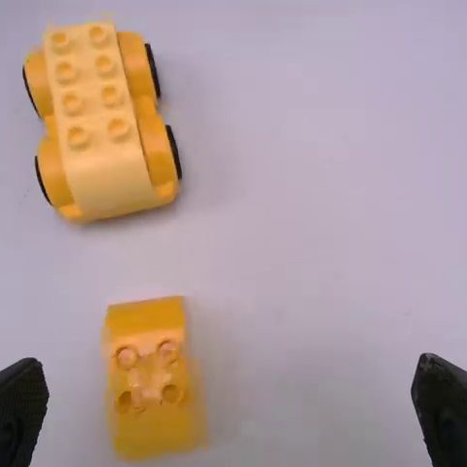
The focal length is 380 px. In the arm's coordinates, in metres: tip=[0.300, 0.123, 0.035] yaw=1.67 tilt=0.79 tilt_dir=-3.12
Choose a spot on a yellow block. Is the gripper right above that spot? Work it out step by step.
Yellow block: pixel (157, 418)
Going straight down, the gripper lands at: (216, 375)
Offset right in the image ≈ -0.022 m
Offset up in the image ≈ -0.015 m
Image right, in the arm's axes = (cos(yaw), sin(yaw)) = (cos(1.67), sin(1.67)) = (-0.099, 0.995)
Image up, in the arm's axes = (-sin(yaw), cos(yaw)) = (-0.995, -0.099)
Move = offset right * image right + offset up * image up = -0.022 * (-0.099, 0.995) + (-0.015) * (-0.995, -0.099) = (0.017, -0.020) m
Target = tip + move = (0.300, 0.123) + (0.017, -0.020) = (0.317, 0.103) m
Distance to move = sqrt(0.017^2 + (-0.020)^2) = 0.026 m
Lined up (within 0.02 m)? 0.026 >= 0.02, so no
